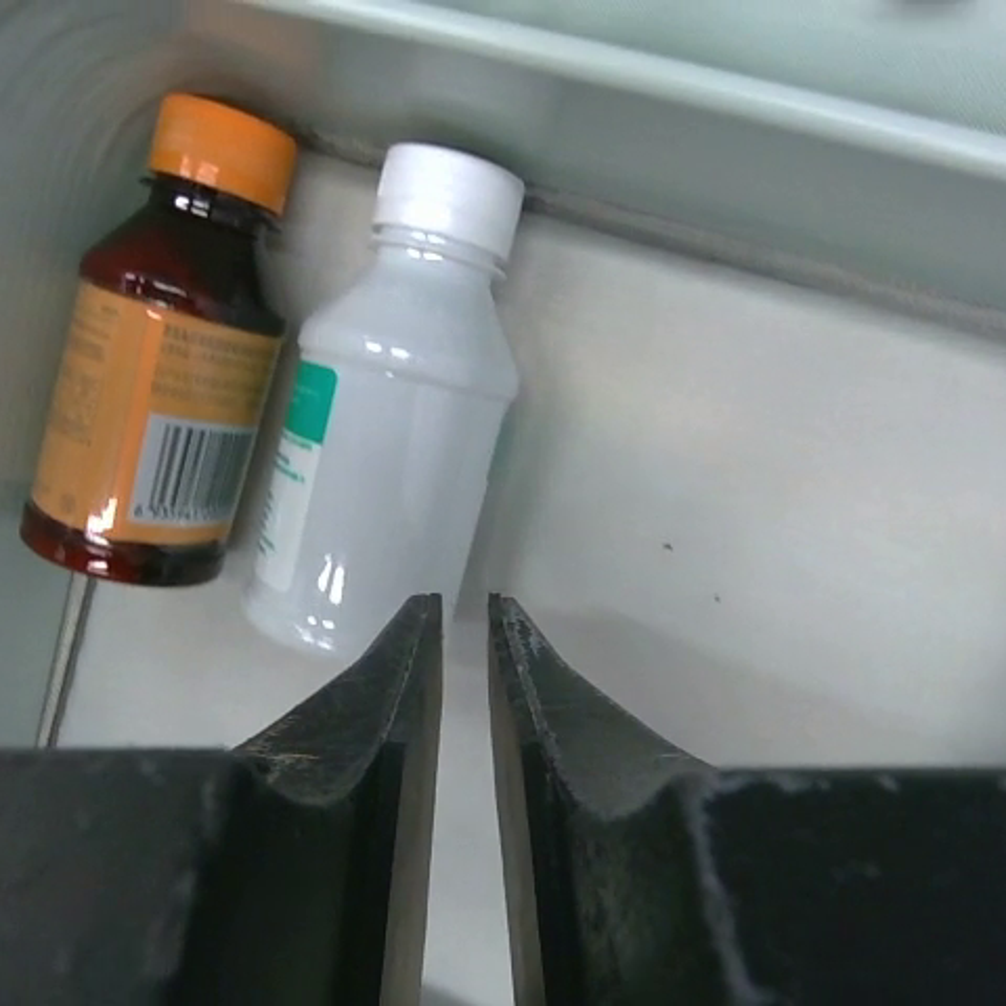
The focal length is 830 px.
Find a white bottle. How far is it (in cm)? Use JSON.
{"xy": [407, 376], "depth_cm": 15.4}
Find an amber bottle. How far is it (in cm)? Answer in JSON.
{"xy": [175, 330], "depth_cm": 16.1}
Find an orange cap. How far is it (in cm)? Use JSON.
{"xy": [212, 145], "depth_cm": 16.1}
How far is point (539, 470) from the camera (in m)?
0.188
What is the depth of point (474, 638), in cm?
19.6
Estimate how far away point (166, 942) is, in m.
0.030
